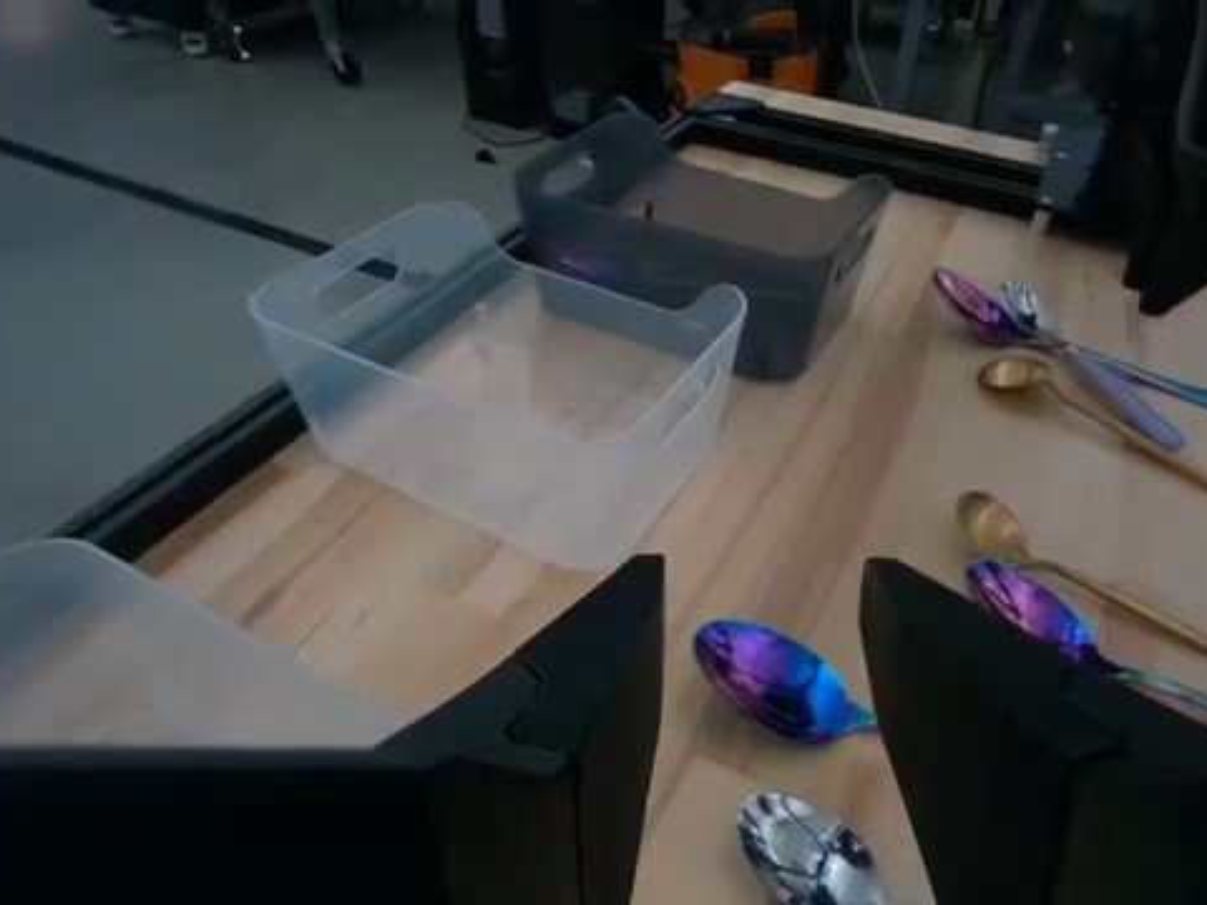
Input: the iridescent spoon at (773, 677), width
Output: approx. 3.2 cm
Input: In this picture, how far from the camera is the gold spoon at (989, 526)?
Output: approx. 36.5 cm
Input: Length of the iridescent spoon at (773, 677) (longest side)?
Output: approx. 6.8 cm
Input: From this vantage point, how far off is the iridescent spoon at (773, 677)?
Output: approx. 29.2 cm
